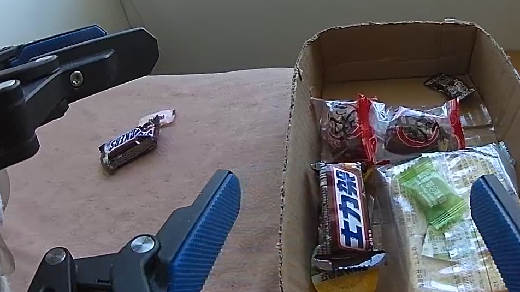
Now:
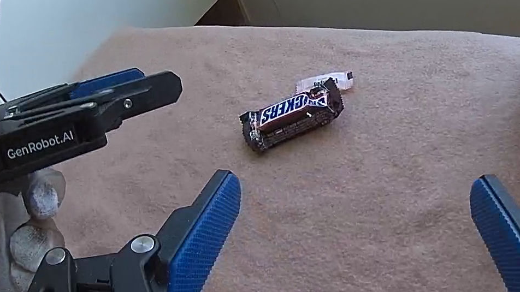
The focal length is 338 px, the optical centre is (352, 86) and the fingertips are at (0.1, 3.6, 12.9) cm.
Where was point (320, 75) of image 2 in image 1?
[154, 113]
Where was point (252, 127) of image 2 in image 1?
[105, 155]
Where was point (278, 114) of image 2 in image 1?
[119, 144]
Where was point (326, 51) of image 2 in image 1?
[163, 94]
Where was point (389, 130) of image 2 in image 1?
[192, 151]
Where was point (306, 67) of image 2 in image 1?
[147, 108]
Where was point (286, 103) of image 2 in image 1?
[125, 135]
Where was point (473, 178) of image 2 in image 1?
[243, 183]
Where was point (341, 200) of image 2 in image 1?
[155, 202]
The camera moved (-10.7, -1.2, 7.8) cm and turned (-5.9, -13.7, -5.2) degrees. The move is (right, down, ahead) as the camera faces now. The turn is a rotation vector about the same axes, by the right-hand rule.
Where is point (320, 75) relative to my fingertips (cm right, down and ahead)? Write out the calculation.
Same point in image 1: (154, 113)
Lens distortion: too large to triangulate
Estimated depth: about 28.6 cm
Right of the camera = (x - centre x) * depth / focal length = (320 - 352) * 28.6 / 338 = -2.7 cm
Down from the camera = (y - centre y) * depth / focal length = (75 - 86) * 28.6 / 338 = -0.9 cm
Offset = (right, down, depth) - fingertips = (-2.7, -0.9, 28.6) - (0.1, 3.6, 12.9) = (-2.8, -4.5, 15.7) cm
If I closed now, would that point be between the fingertips? no
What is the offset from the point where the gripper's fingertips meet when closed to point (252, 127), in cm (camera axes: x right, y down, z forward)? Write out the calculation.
Same point in image 1: (105, 155)
Lens distortion: too large to triangulate
Estimated depth: about 25.0 cm
Right of the camera: about -7.6 cm
Down from the camera: about 3.2 cm
Offset = (right, down, depth) - fingertips = (-7.6, 3.2, 25.0) - (0.1, 3.6, 12.9) = (-7.7, -0.4, 12.1) cm
If I closed now, would that point be between the fingertips? no
